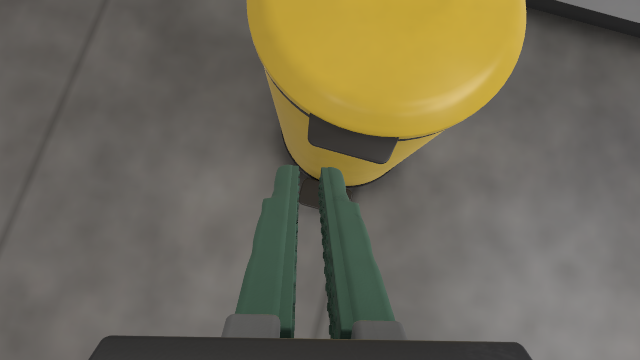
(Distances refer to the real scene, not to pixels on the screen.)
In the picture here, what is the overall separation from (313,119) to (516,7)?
195mm

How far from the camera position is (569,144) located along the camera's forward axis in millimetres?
641

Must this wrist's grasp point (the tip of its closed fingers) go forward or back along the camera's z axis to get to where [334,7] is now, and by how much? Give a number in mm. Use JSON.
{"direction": "forward", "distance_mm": 75}

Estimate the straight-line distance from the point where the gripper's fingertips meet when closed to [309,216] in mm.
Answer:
439

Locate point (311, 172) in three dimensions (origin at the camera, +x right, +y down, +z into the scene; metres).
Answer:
(-0.015, -0.013, 0.554)

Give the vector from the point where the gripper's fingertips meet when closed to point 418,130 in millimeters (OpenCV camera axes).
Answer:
(87, -41, 89)

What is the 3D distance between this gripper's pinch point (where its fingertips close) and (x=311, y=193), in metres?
0.397

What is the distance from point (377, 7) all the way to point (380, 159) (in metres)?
0.117

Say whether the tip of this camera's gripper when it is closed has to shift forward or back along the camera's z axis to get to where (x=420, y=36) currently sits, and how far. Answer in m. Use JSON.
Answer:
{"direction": "forward", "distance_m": 0.073}

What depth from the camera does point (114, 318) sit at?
562mm

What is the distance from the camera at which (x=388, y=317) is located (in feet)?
0.257

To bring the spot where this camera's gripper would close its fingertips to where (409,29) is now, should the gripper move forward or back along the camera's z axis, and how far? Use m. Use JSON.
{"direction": "forward", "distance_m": 0.072}

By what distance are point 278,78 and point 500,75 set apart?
186mm

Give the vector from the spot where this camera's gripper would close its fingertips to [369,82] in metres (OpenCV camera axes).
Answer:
(0.044, -0.076, 0.075)

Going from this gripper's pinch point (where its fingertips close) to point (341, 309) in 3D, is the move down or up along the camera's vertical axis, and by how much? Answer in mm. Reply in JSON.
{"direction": "down", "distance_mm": 33}

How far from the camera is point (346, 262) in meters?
0.096

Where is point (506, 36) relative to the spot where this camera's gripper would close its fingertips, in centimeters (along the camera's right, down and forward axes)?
(15.9, -11.8, 8.9)

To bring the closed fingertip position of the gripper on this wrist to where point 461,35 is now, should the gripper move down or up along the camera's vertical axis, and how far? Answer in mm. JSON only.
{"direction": "up", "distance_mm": 114}

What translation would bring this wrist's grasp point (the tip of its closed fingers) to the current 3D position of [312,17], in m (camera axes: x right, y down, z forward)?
(0.000, -0.128, 0.078)

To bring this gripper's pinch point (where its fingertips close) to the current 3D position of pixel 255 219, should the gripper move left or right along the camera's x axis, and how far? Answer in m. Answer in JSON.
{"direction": "left", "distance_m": 0.117}
